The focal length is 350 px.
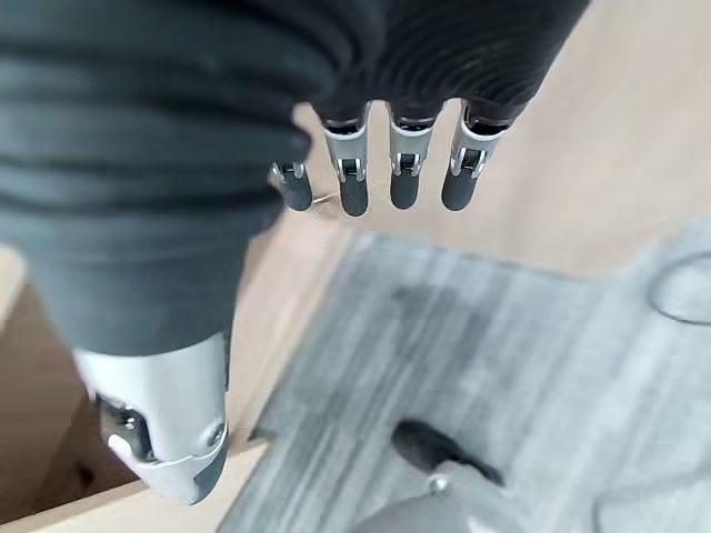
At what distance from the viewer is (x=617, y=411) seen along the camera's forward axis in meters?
0.51

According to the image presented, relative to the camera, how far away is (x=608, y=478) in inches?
19.61

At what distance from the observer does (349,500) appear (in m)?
0.62

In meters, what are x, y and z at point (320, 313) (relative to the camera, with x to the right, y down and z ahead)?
(-0.041, 0.063, 0.721)

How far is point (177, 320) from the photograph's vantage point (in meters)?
0.06

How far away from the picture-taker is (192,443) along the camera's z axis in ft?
0.23

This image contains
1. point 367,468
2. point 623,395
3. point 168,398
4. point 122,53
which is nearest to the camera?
point 122,53

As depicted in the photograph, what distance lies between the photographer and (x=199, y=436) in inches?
2.82

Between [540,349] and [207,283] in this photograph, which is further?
[540,349]

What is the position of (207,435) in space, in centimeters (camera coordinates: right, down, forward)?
(-2.8, 3.2, 7.3)

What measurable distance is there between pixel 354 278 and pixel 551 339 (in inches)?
13.86

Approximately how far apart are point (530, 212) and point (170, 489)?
0.40 metres

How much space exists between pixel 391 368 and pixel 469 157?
1.802ft

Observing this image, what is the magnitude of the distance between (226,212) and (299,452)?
706 mm

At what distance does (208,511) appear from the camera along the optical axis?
62.8 cm

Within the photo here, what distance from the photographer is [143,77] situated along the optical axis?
4.1 centimetres

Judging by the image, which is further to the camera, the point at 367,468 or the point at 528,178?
the point at 367,468

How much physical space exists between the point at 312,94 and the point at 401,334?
0.61 meters

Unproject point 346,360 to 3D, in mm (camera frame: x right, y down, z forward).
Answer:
(11, 149, 678)

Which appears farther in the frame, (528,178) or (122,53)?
(528,178)

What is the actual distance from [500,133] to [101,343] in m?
0.13

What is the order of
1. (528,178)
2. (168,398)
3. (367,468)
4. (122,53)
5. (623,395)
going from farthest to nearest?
(367,468)
(623,395)
(528,178)
(168,398)
(122,53)

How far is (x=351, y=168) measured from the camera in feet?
0.50
